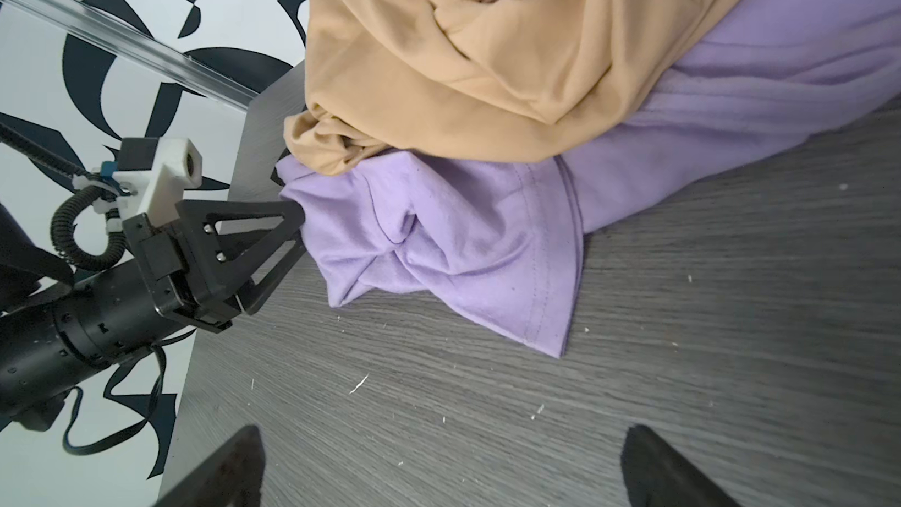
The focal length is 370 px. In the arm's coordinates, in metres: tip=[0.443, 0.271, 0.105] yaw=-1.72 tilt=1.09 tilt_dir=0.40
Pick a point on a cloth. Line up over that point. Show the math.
Cloth: pixel (508, 27)
Spot straight below the gripper: (590, 423)
Offset right in the image ≈ 0.016 m (measured parallel to the ground, though from here the point appears left of the landing spot)
Offset up in the image ≈ 0.144 m
Image right, in the arm's axes = (cos(yaw), sin(yaw)) = (cos(-1.72), sin(-1.72)) = (-0.149, -0.989)
Image up, in the arm's axes = (-sin(yaw), cos(yaw)) = (0.989, -0.149)
Move = offset right · image right + offset up · image up = 0.016 · (-0.149, -0.989) + 0.144 · (0.989, -0.149) = (0.140, -0.037) m
New position = tip + move = (0.443, 0.271) + (0.140, -0.037) = (0.583, 0.234) m
Length of the move = √(0.140² + (-0.037)²) = 0.145 m
Lined up before the move (within 0.02 m)? 0.145 ≥ 0.02, so no
